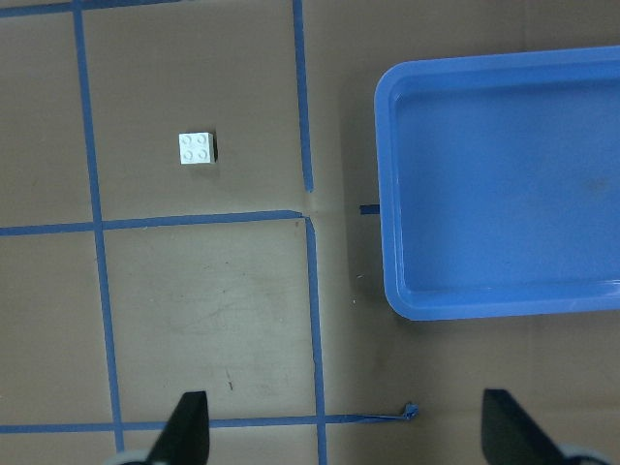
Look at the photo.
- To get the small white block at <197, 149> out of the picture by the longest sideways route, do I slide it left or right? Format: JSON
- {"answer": "right"}
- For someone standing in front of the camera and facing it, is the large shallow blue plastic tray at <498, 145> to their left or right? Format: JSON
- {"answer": "left"}
